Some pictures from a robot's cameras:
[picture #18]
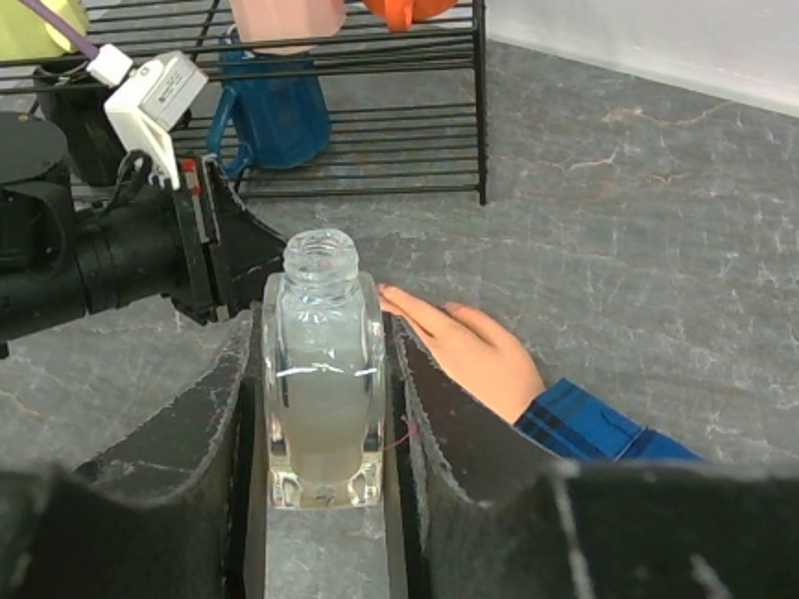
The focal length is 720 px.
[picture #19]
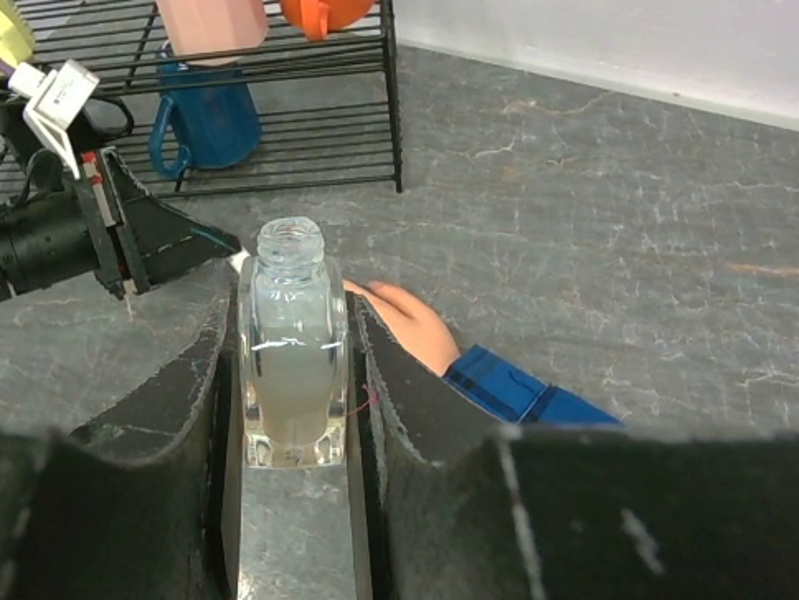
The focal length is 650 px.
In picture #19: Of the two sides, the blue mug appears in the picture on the left.
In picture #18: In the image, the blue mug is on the left.
